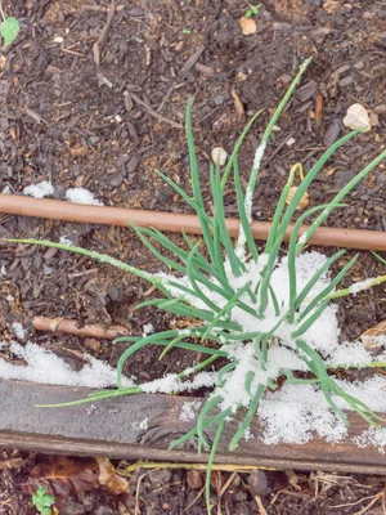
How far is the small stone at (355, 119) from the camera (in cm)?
103.7
